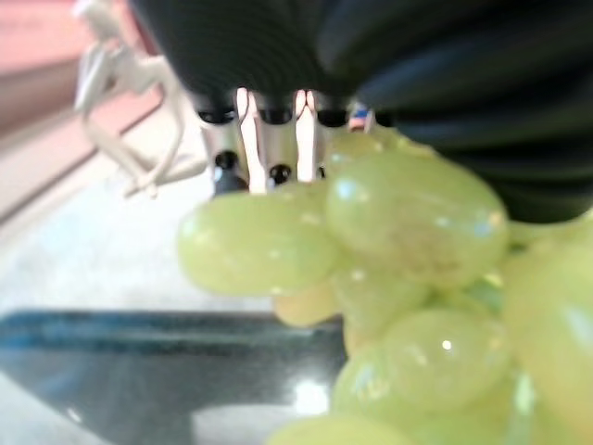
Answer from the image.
1. Distance of the point at (408,409) relative to the point at (458,292) (centimetres)? A rough figure will do. Answer in JSON.
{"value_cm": 3}
2. If I'm looking through this camera, how far away is the point at (267,247) (centimetres)? A rough figure will do. Answer in JSON.
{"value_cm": 6}
3. Would the point at (447,327) be more than 10 cm from the camera in this shot? Answer in JSON.
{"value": false}
4. Check: the point at (458,292) nearer than 9.4 cm to camera? Answer in JSON.
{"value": true}
5. Tell me which of the point at (298,415) and the point at (473,231) sits nearer to the lens. Answer in JSON.
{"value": "point at (473,231)"}
6. Determine whether the point at (406,170) is positioned at a distance of less than 3 cm from the camera. Answer in JSON.
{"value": false}
7. Estimate depth: the point at (408,409). Use centimetres. A rough figure will do. Answer in JSON.
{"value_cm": 7}
